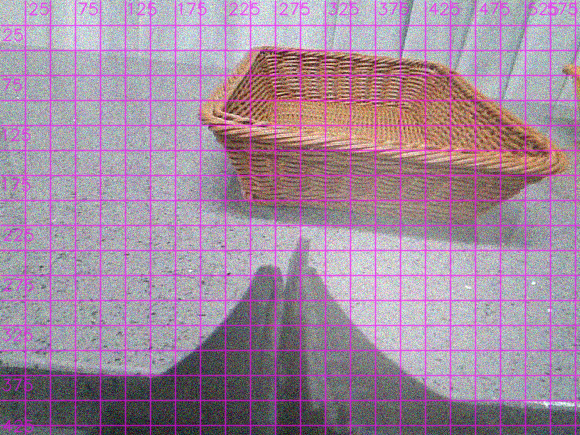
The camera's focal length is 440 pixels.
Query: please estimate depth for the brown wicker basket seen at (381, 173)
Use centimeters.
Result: Approximately 28.0 cm
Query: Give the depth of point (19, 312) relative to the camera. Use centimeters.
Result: Approximately 20.4 cm
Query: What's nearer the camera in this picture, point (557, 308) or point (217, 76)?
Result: Point (557, 308)
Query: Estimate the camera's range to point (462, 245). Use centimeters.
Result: Approximately 29.6 cm
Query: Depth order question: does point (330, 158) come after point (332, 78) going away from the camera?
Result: No
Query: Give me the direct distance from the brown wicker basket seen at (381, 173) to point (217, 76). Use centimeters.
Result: Approximately 46.9 cm
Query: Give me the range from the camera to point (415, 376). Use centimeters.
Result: Approximately 19.3 cm
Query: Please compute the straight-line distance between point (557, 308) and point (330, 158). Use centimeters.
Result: Approximately 15.1 cm
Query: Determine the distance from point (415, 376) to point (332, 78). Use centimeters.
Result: Approximately 43.4 cm
